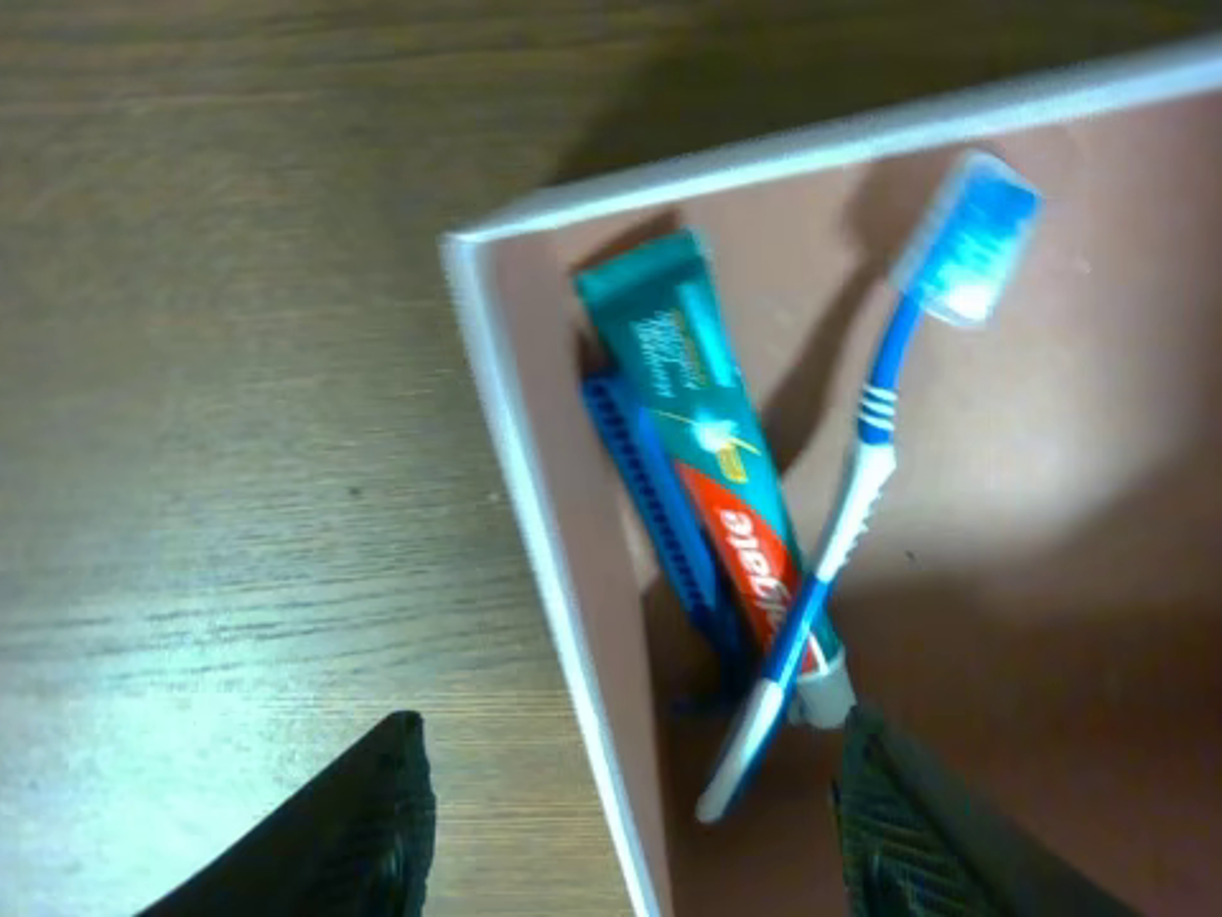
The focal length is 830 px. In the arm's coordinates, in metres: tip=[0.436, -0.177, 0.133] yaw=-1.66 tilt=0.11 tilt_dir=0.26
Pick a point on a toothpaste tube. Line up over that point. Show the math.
Toothpaste tube: at (647, 291)
Spot straight below the gripper: (656, 418)
Error right in the image ≈ -0.003 m
Error up in the image ≈ 0.032 m
Image right, in the arm's axes = (cos(yaw), sin(yaw)) = (cos(-1.66), sin(-1.66)) = (-0.089, -0.996)
Image up, in the arm's axes = (-sin(yaw), cos(yaw)) = (0.996, -0.089)
Move = error right · image right + error up · image up = -0.003 · (-0.089, -0.996) + 0.032 · (0.996, -0.089) = (0.032, 0.000) m
Target = tip + move = (0.436, -0.177) + (0.032, 0.000) = (0.468, -0.177) m
Length of the move = √(0.032² + 0.000²) = 0.032 m
Lined up already (within 0.02 m)? 0.032 ≥ 0.02, so no
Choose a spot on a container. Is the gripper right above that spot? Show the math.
Container: at (1144, 602)
Spot straight below the gripper: (656, 418)
Error right in the image ≈ 0.145 m
Error up in the image ≈ -0.057 m
Image right, in the arm's axes = (cos(yaw), sin(yaw)) = (cos(-1.66), sin(-1.66)) = (-0.089, -0.996)
Image up, in the arm's axes = (-sin(yaw), cos(yaw)) = (0.996, -0.089)
Move = error right · image right + error up · image up = 0.145 · (-0.089, -0.996) + (-0.057) · (0.996, -0.089) = (-0.070, -0.139) m
Target = tip + move = (0.436, -0.177) + (-0.070, -0.139) = (0.366, -0.316) m
Length of the move = √((-0.070)² + (-0.139)²) = 0.156 m
Lined up (within 0.02 m)? 0.156 ≥ 0.02, so no
